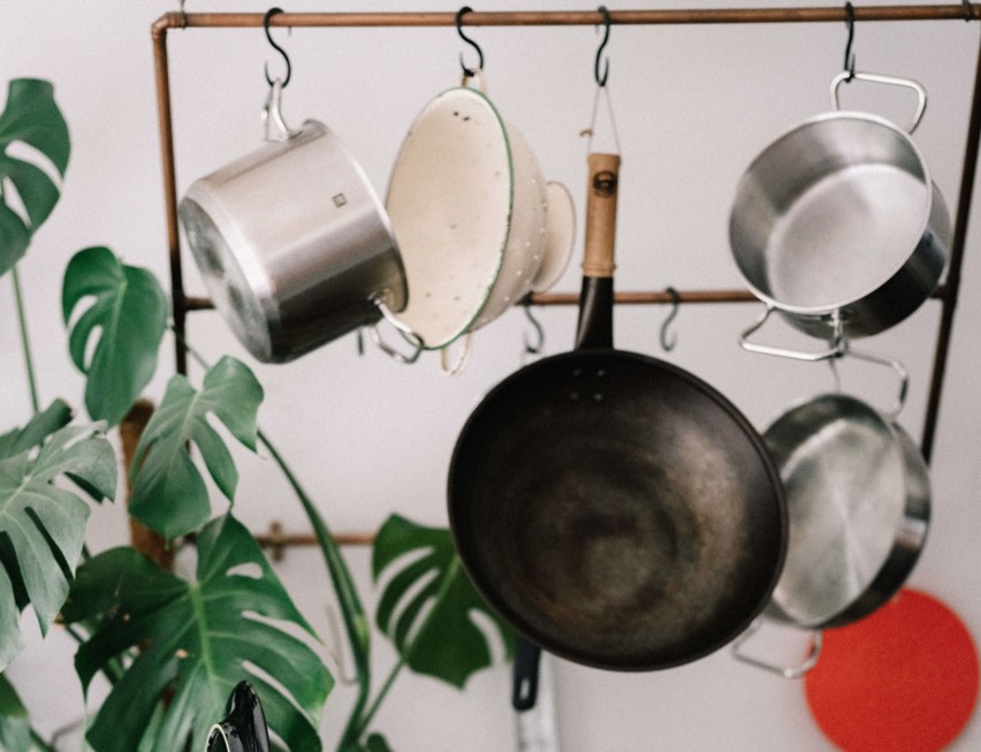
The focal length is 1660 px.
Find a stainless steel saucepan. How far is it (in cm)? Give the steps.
Location: (839, 225)
Edge pixels: (800, 356), (886, 77)
Size in pixels = sqrt((886 - 800)^2 + (356 - 77)^2) = 292 px
Actual size ≈ 26.4 cm
Depth = focal length * actual size / size in pixels = 1660 * 26.4 / 292 = 150.1 cm
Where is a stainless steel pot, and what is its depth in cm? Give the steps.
Location: (842, 516)
Edge pixels: (805, 673), (862, 403)
Size in pixels = sqrt((862 - 805)^2 + (673 - 403)^2) = 276 px
Actual size ≈ 27.1 cm
Depth = focal length * actual size / size in pixels = 1660 * 27.1 / 276 = 163.0 cm
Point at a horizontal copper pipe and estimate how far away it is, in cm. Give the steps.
Location: (633, 296)
Edge pixels: (184, 308), (944, 290)
Size in pixels = sqrt((944 - 184)^2 + (308 - 290)^2) = 760 px
Actual size ≈ 71.6 cm
Depth = focal length * actual size / size in pixels = 1660 * 71.6 / 760 = 156.4 cm
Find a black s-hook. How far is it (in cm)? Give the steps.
Location: (275, 46)
Edge pixels: (268, 9), (283, 88)
Size in pixels = sqrt((283 - 268)^2 + (88 - 9)^2) = 80 px
Actual size ≈ 6.9 cm
Depth = focal length * actual size / size in pixels = 1660 * 6.9 / 80 = 143.2 cm
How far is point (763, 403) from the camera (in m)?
1.742
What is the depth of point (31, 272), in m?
1.685
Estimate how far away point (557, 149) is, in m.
1.660
